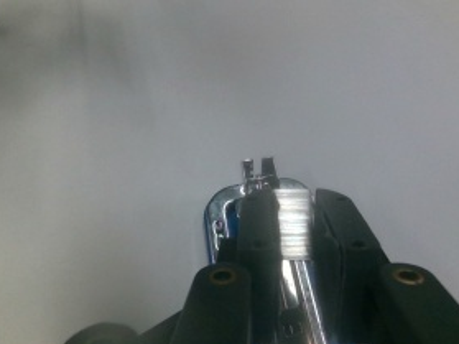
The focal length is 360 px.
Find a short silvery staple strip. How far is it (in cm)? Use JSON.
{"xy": [292, 224], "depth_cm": 9.3}
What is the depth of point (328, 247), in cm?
8.0
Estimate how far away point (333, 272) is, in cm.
7.8
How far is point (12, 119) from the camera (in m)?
0.227
